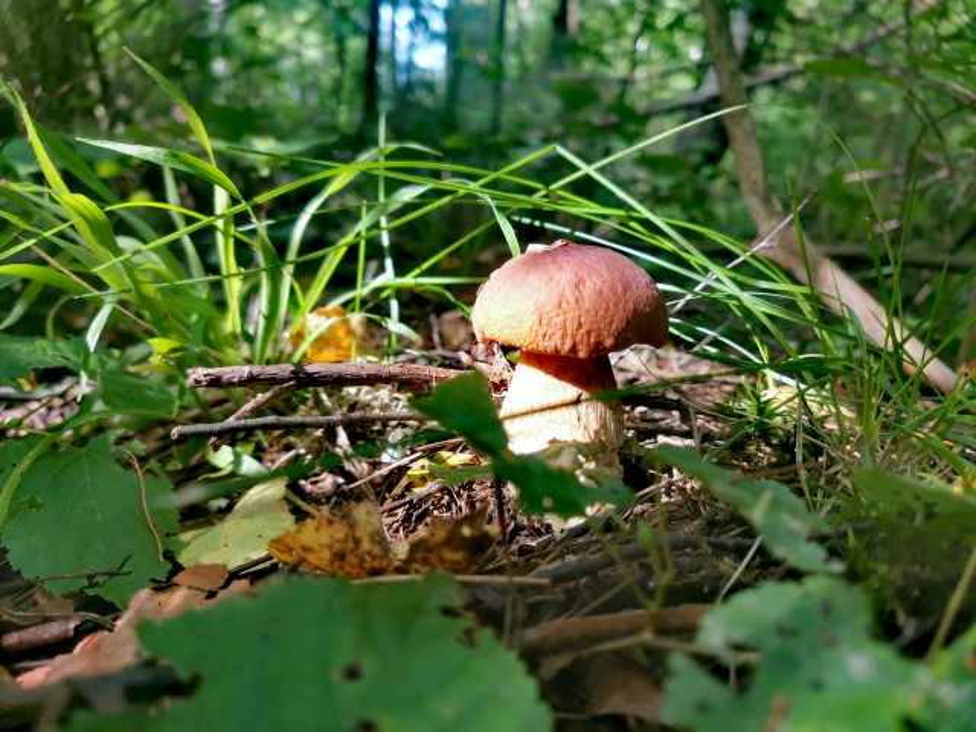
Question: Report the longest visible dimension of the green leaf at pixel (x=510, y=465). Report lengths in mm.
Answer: ~63 mm

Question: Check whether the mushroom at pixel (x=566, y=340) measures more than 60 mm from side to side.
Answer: yes

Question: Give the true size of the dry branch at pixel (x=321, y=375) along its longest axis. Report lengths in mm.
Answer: ~124 mm

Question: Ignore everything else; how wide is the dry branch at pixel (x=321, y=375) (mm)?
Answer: ~10 mm

